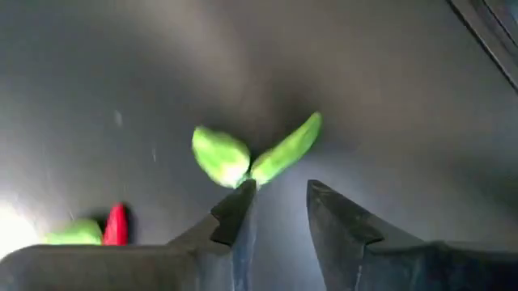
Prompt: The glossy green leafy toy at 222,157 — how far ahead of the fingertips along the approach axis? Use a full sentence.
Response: In the gripper's forward direction, the gap from the tips to the glossy green leafy toy at 222,157 measures 44mm.

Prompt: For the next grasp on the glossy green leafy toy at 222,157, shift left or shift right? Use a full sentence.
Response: Relative to the gripper, the glossy green leafy toy at 222,157 is on the left.

